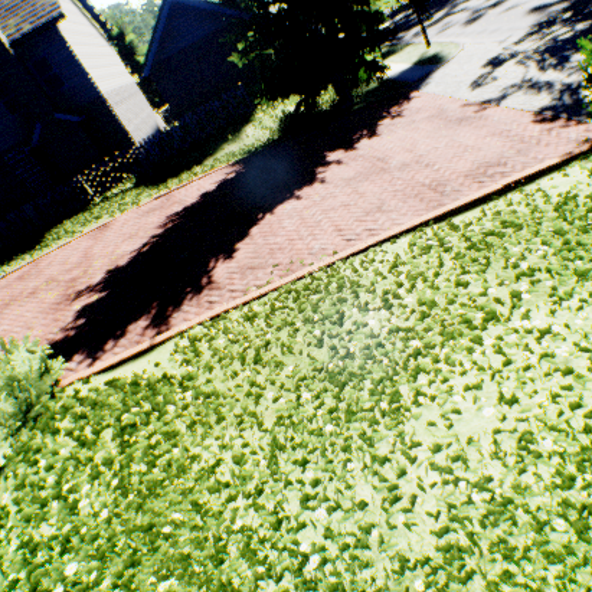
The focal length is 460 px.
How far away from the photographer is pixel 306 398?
525 cm

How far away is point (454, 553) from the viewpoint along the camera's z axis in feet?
11.2

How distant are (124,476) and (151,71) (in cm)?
2047

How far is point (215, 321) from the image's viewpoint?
24.5 ft

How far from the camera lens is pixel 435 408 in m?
4.53

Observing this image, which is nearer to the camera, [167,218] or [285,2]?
[167,218]

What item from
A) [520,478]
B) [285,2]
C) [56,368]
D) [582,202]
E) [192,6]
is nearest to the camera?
[520,478]

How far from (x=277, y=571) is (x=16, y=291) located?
43.4ft

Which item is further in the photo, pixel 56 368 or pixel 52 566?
pixel 56 368

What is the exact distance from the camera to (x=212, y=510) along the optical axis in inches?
171

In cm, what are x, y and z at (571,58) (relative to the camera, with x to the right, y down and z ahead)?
(702, -607, 1099)

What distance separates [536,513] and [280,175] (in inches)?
431

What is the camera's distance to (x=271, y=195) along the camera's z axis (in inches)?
460

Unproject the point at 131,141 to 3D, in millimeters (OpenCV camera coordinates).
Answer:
(-7932, -7548, 21750)

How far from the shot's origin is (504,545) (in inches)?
132

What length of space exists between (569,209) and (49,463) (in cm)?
730

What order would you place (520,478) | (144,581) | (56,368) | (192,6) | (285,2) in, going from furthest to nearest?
(192,6) → (285,2) → (56,368) → (144,581) → (520,478)

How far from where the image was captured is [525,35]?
14.4m

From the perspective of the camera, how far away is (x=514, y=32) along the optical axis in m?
15.2

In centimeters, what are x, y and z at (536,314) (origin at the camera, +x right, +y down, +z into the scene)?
(260, 18, 498)

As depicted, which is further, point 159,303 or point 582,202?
point 159,303

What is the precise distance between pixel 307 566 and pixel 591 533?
2.01 meters

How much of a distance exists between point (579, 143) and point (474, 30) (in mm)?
13625
